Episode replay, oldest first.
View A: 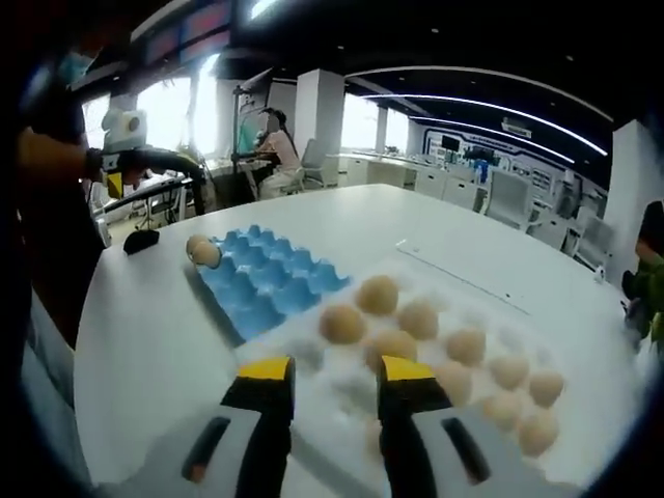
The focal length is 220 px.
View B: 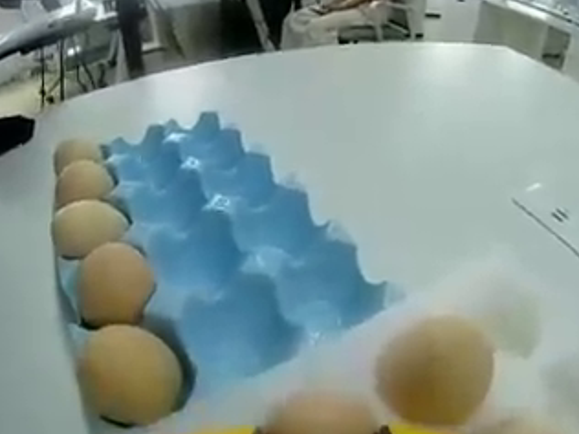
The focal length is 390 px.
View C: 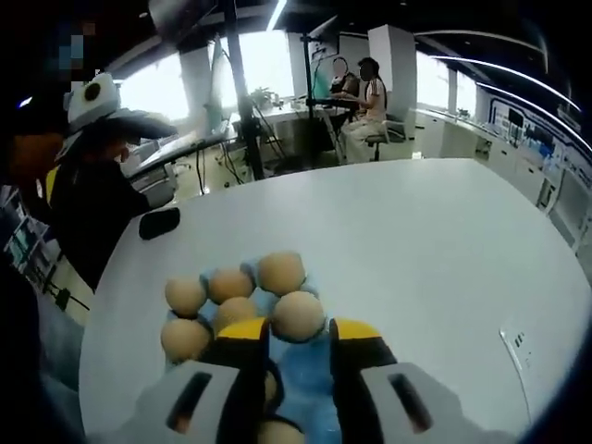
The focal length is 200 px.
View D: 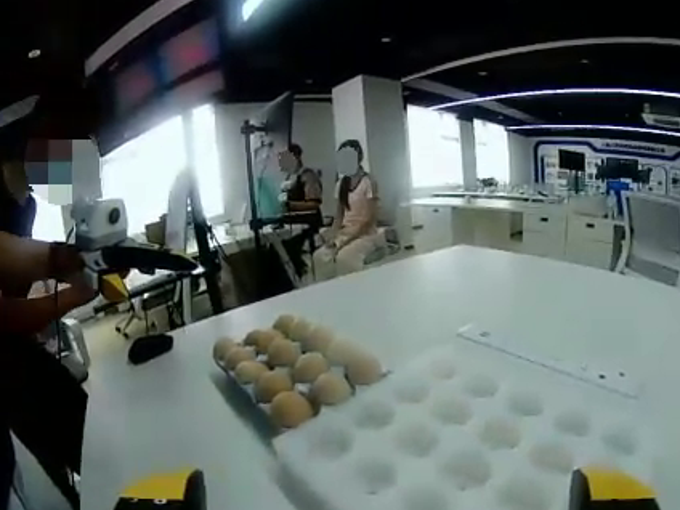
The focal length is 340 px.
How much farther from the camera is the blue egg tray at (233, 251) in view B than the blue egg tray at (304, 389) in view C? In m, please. 0.098
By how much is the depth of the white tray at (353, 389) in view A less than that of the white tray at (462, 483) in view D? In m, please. 0.057
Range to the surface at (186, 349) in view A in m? 0.171
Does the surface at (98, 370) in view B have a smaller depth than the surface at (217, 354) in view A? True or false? True.
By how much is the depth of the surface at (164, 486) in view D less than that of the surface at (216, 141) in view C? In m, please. 0.307
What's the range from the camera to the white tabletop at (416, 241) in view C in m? 0.230
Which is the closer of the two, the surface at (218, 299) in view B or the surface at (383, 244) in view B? surface at (218, 299) in view B
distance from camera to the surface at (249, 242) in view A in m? 0.317
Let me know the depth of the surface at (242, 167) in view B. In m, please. 0.255
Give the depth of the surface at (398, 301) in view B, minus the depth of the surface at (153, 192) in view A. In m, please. -0.256
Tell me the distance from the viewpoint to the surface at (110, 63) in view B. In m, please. 1.730
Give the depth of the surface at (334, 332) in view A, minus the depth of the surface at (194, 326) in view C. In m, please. 0.049
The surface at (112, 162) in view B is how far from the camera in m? 0.248
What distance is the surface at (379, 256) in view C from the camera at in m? 0.219
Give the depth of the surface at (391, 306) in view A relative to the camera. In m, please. 0.197
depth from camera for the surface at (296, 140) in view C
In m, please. 2.089
